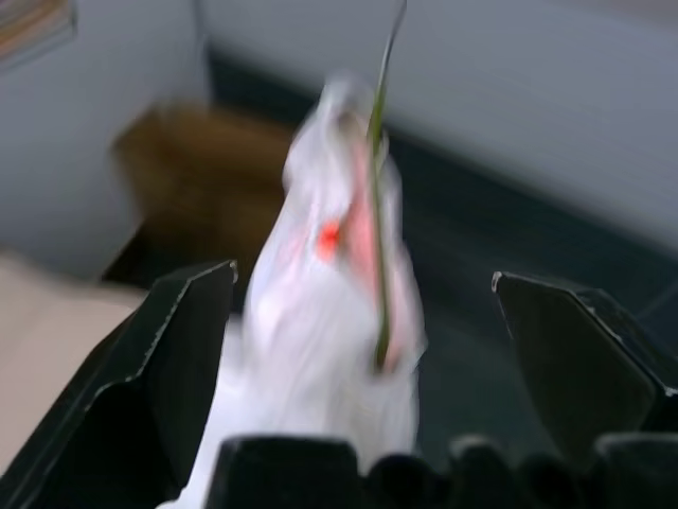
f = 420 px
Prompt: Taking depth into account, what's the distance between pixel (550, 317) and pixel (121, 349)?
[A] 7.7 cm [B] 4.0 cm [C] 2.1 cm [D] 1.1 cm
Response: A

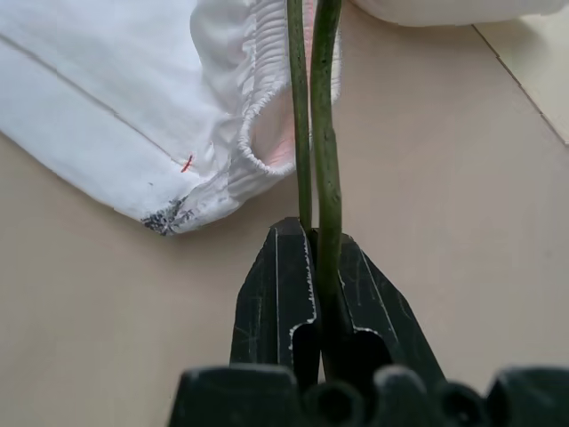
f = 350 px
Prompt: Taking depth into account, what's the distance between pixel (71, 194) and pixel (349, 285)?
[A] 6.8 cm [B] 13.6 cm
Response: B

